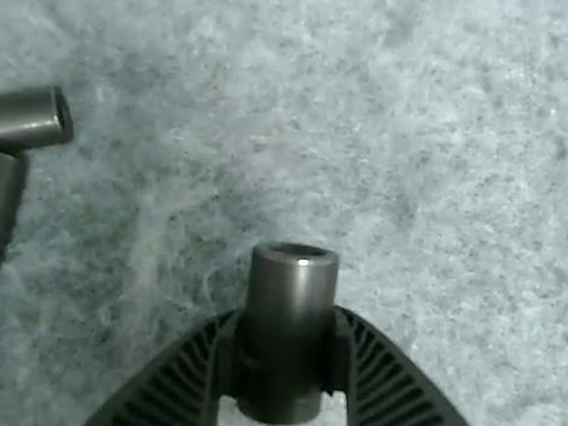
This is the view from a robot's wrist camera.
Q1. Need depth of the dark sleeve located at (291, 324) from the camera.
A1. 11.7 centimetres

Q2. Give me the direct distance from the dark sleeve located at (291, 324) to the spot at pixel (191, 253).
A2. 6.0 centimetres

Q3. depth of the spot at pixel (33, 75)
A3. 18.6 centimetres

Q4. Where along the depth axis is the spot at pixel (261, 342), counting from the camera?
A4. 11.8 centimetres

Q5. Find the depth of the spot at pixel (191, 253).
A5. 16.7 centimetres

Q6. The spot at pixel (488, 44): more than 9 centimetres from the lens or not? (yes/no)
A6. yes

